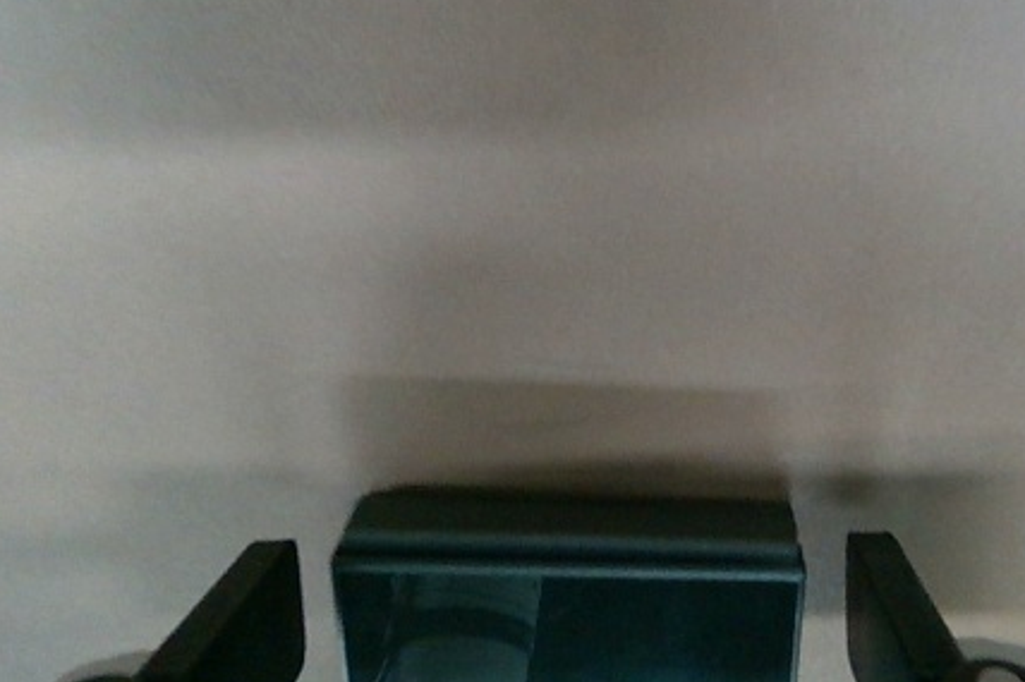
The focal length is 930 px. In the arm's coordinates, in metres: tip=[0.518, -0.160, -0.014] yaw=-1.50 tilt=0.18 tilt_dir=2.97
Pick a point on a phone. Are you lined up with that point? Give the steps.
Phone: pixel (568, 632)
Where the gripper would land: (574, 553)
Offset right in the picture ≈ 0.001 m
Offset up in the picture ≈ 0.006 m (measured in the arm's xy plane; from this camera angle, the point appears below the landing spot)
Picture right, in the arm's axes = (cos(yaw), sin(yaw)) = (cos(-1.50), sin(-1.50)) = (0.071, -0.997)
Picture up, in the arm's axes = (-sin(yaw), cos(yaw)) = (0.997, 0.071)
Move = offset right × picture right + offset up × picture up = 0.001 × (0.071, -0.997) + 0.006 × (0.997, 0.071) = (0.006, -0.001) m
New position = tip + move = (0.518, -0.160) + (0.006, -0.001) = (0.524, -0.161) m
Distance to move = √(0.006² + (-0.001)²) = 0.006 m
Lined up (within 0.02 m)? 0.006 < 0.02, so yes
